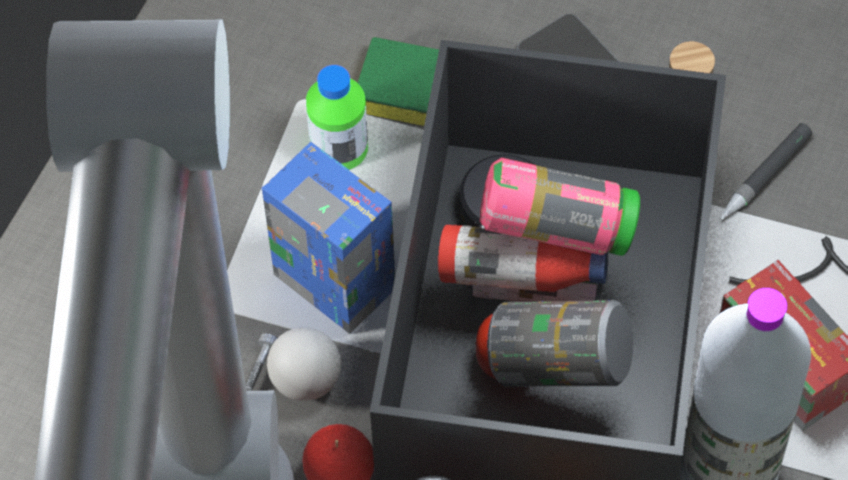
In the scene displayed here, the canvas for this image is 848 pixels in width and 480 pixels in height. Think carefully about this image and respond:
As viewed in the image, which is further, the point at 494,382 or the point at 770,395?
the point at 494,382

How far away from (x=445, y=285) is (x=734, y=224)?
283 millimetres

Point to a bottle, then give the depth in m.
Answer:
[514, 261], 2.072 m

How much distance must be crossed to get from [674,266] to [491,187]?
254 mm

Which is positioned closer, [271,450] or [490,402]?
[271,450]

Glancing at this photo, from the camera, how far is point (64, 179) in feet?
7.414

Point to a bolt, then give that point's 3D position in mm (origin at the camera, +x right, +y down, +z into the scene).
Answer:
[262, 357], at (-148, 108, 2144)

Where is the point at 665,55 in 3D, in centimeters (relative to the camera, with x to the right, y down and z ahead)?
(24.0, -18.3, 232.3)

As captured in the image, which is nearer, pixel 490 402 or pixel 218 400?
pixel 218 400

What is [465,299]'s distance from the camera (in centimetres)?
218.1

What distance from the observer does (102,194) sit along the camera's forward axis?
1.529 meters

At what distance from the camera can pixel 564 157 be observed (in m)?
2.252

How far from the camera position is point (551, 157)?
225.6 centimetres

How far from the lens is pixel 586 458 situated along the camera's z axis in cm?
195.0

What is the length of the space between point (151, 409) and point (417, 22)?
0.886m

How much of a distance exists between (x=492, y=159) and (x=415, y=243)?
18.4cm

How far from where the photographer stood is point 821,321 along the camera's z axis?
82.11 inches

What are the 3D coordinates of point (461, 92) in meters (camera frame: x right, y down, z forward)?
(0.035, -0.138, 2.184)

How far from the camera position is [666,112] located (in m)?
2.158
